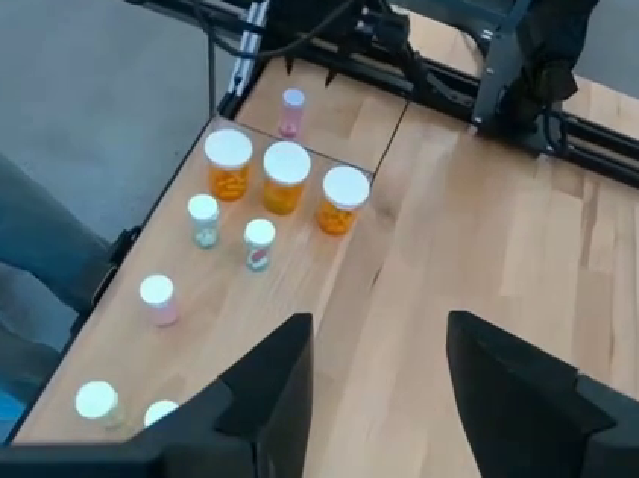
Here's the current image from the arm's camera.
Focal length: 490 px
How much more forward travel do the fingers need to be level with the small bottle near column 261, row 231?
a. 70.2 cm
b. 32.5 cm
Answer: b. 32.5 cm
Find the left/right offset of the white cap near column 287, row 157 relative to the tips of the gripper.
a. right by 6.1 cm
b. left by 6.1 cm
Answer: b. left by 6.1 cm
left or right for the small bottle near column 261, row 231
a. right
b. left
Answer: b. left
How much farther forward along the gripper's axis is the white cap near column 287, row 157 than the fingertips?
a. 38.1 cm
b. 67.8 cm
Answer: a. 38.1 cm
